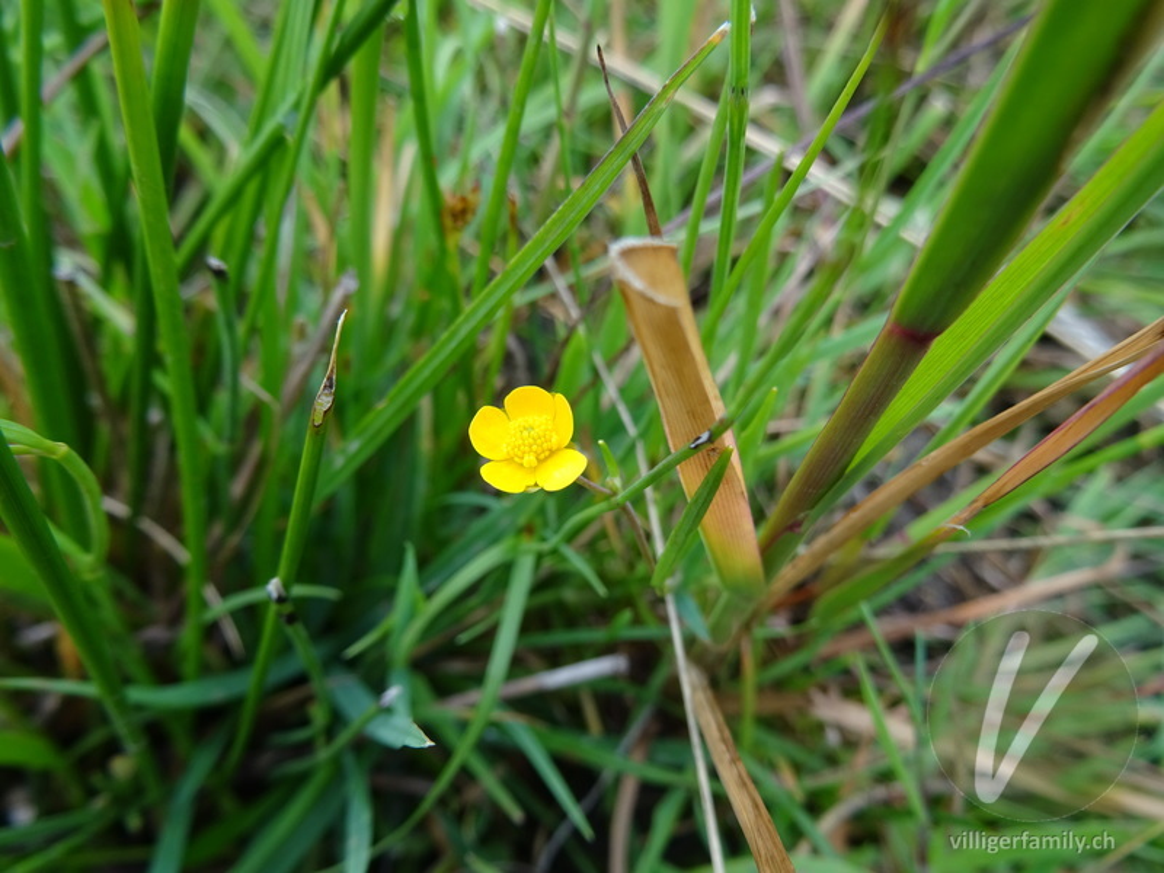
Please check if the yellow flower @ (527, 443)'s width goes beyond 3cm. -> no
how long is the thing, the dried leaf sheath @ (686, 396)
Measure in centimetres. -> around 3.9cm
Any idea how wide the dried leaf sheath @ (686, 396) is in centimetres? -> around 0.6cm
